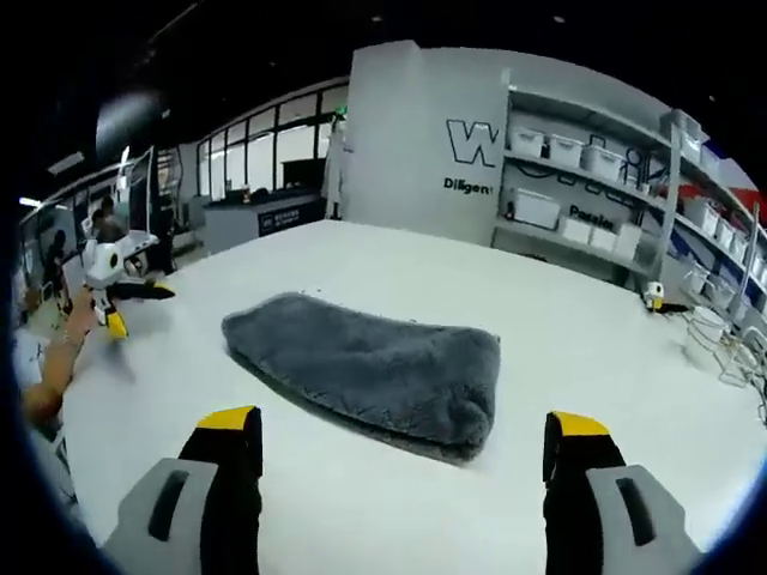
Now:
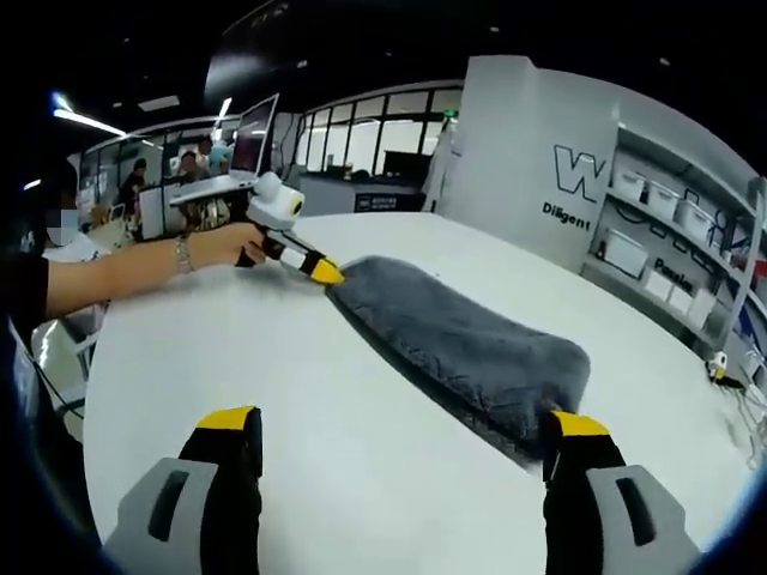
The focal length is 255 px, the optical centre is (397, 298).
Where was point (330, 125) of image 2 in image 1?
[226, 147]
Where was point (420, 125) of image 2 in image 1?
[312, 129]
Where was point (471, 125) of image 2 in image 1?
[360, 119]
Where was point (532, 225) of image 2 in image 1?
[435, 204]
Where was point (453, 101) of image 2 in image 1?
[342, 98]
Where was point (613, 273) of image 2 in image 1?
[526, 230]
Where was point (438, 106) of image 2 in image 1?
[327, 106]
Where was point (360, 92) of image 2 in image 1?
[250, 109]
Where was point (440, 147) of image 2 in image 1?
[332, 148]
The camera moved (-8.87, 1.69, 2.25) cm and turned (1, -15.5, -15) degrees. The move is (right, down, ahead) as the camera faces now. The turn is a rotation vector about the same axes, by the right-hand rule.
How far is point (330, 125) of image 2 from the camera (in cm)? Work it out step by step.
Same point in image 1: (226, 147)
Lens distortion: too large to triangulate
Estimated depth: about 480.6 cm
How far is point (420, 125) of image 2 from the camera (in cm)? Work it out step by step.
Same point in image 1: (312, 129)
Lens distortion: too large to triangulate
Estimated depth: about 332.0 cm
